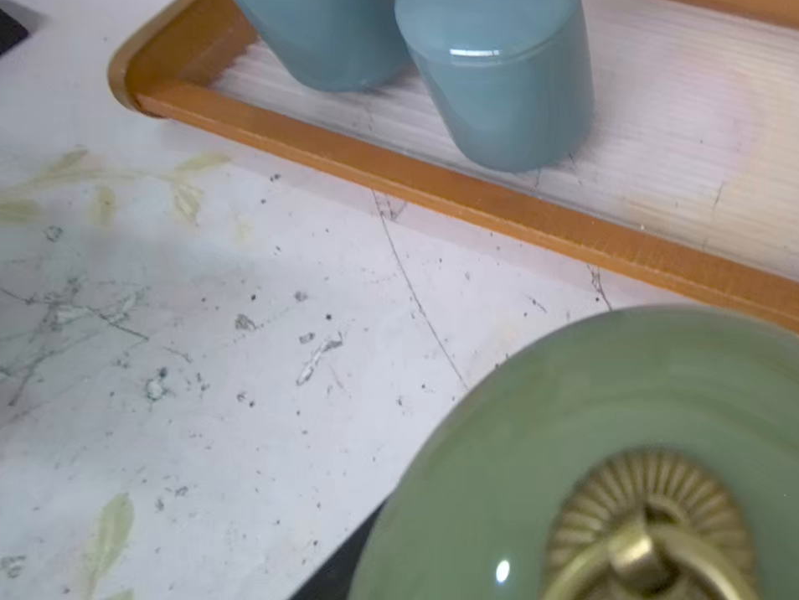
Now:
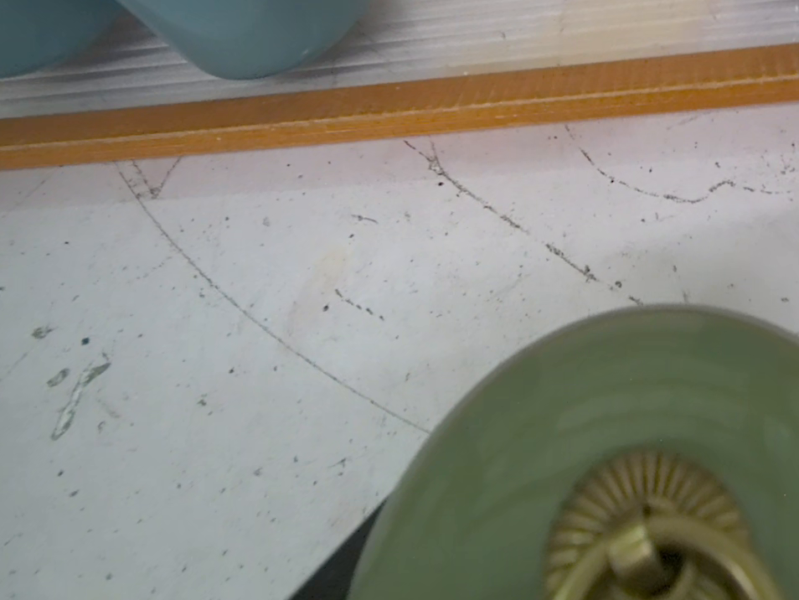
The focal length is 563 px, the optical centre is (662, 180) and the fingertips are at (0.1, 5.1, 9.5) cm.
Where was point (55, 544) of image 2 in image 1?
[288, 464]
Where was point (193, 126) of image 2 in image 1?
[446, 195]
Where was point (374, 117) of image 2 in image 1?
[573, 244]
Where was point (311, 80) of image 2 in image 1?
[522, 176]
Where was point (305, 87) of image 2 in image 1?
[521, 184]
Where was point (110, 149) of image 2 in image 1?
[383, 185]
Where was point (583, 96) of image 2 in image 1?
[727, 295]
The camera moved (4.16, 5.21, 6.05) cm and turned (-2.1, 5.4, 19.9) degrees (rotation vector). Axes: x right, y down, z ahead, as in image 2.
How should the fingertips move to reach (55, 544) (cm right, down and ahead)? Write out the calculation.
Same point in image 1: (288, 464)
Lens distortion: small
Corrected for the turn = (288, 464) rotated by (2.1, -5.4, -19.9) degrees = (341, 578)
Parallax in x = 341 - 55 = 286 px
Pixels from centre = 341 - 662 = -321 px
Depth = (focal length · move right - pixels from centre · move ahead) / parallax = (563 · 4.16 - (-321) · 6.05) / 286 = (2342.08 - (-1942.05)) / 286 = 4284.13 / 286 = 15.0 cm
Right of the camera ≈ -16.2 cm
Down from the camera ≈ 9.1 cm
From the fingertips = (right, down, depth) - fingertips = (-16.2, 9.1, 15.0) - (0.1, 5.1, 9.5) = (-16.3, 4.0, 5.5) cm
Between the fingers? no
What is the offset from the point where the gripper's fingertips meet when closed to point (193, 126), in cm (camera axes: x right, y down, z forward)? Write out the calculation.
Same point in image 1: (446, 195)
Lens distortion: small
Corrected for the turn = (446, 195) rotated by (2.1, -5.4, -19.9) degrees = (400, 260)
Parallax in x = 400 - 193 = 207 px
Pixels from centre = 400 - 662 = -262 px
Depth = (focal length · move right - pixels from centre · move ahead) / parallax = (563 · 4.16 - (-262) · 6.05) / 207 = (2342.08 - (-1585.1)) / 207 = 3927.18 / 207 = 19.0 cm
Right of the camera = (x - centre x) · depth / focal length = (193 - 662) · 19.0 / 563 = -15.8 cm
Down from the camera = (y - centre y) · depth / focal length = (126 - 180) · 19.0 / 563 = -1.8 cm
From the fingertips = (right, down, depth) - fingertips = (-15.8, -1.8, 19.0) - (0.1, 5.1, 9.5) = (-15.9, -6.9, 9.5) cm
Between the fingers? no
